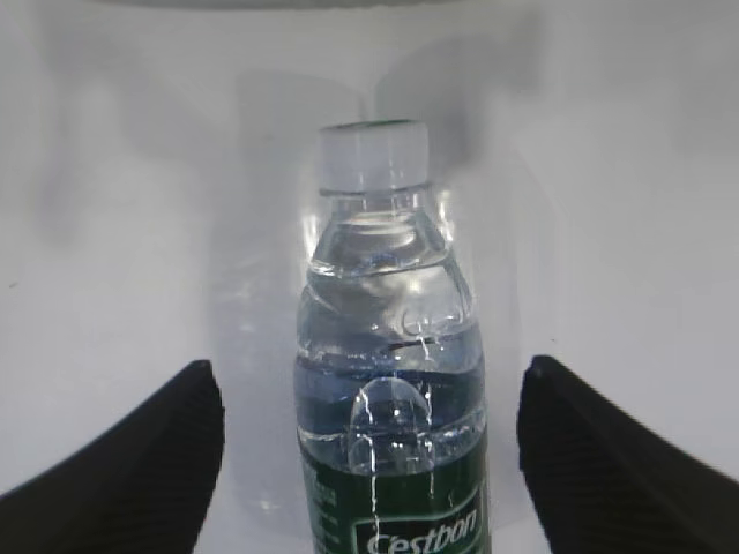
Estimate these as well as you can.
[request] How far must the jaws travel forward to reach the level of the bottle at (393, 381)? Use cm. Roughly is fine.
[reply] 3 cm
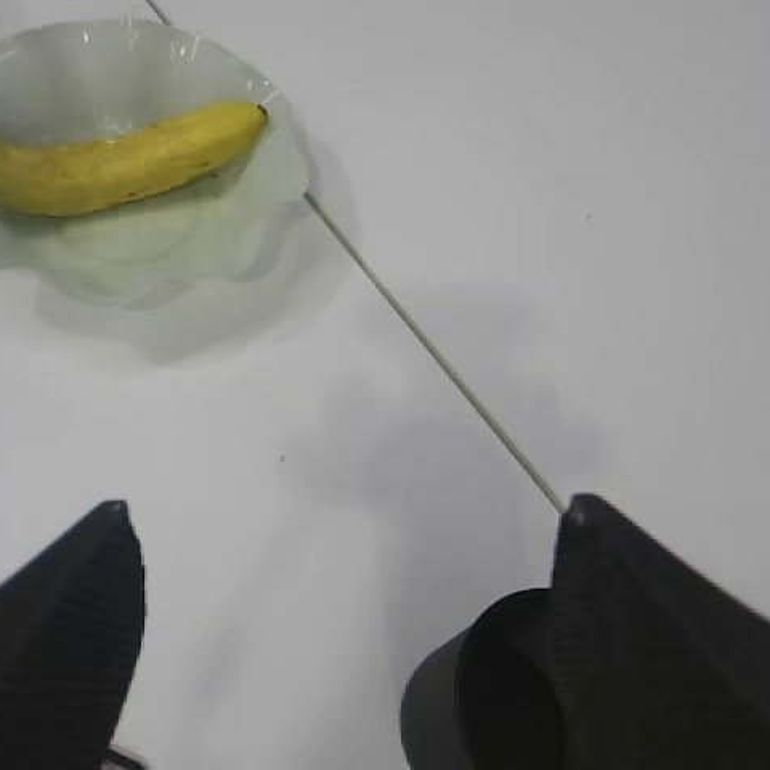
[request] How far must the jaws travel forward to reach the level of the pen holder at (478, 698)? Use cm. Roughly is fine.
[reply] 17 cm
